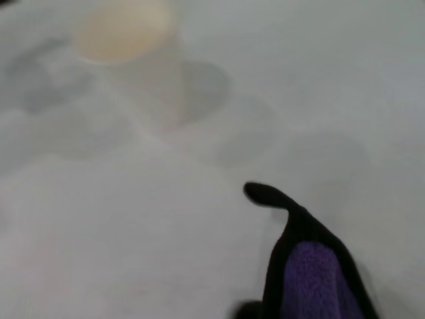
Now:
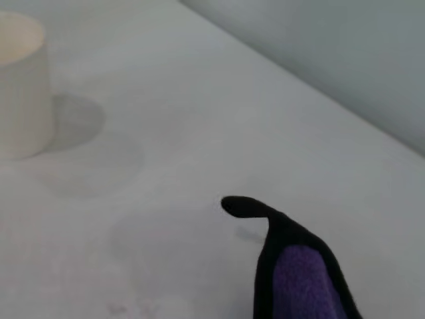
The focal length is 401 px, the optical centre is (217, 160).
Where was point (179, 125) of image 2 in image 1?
[315, 77]
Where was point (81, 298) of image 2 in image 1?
[254, 261]
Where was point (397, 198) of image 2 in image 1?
out of view
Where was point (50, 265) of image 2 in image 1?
[221, 231]
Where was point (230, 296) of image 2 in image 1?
[400, 258]
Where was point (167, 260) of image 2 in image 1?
[328, 224]
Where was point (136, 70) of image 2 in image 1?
[259, 20]
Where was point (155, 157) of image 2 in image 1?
[296, 117]
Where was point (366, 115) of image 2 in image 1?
out of view
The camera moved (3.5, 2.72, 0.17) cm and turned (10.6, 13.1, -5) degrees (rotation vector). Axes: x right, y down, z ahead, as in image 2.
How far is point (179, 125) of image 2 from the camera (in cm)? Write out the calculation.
Match in image 1: (315, 77)
Lens distortion: small
With the camera's turn undone = (315, 77) rotated by (-10.6, -13.1, 5) degrees = (224, 158)
Shift in x = 224 − 179 = 45 px
Pixels from centre = 224 − 217 = 7 px
Depth = (focal length × move right − pixels from centre × move ahead) / shift = (401 × 3.5 − 7 × 0.17) / 45 = (1403.5 − 1.19) / 45 = 1402.31 / 45 = 31.2 cm
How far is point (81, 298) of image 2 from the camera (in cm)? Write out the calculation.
Match in image 1: (254, 261)
Lens distortion: small
With the camera's turn undone = (254, 261) rotated by (-10.6, -13.1, 5) degrees = (148, 345)
Shift in x = 148 − 81 = 67 px
Pixels from centre = 148 − 217 = -69 px
Depth = (focal length × move right − pixels from centre × move ahead) / shift = (401 × 3.5 − (-69) × 0.17) / 67 = (1403.5 − (-11.73)) / 67 = 1415.23 / 67 = 21.1 cm
